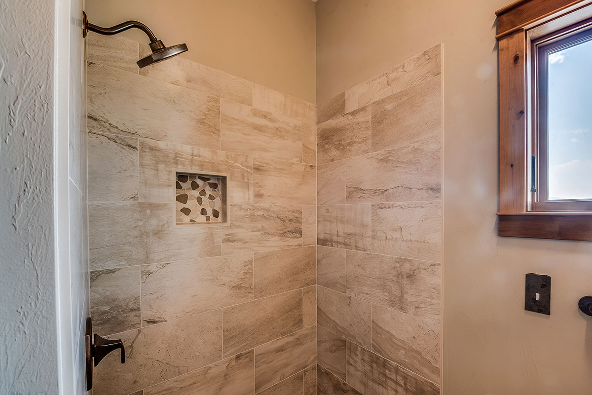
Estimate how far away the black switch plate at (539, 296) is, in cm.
89.1
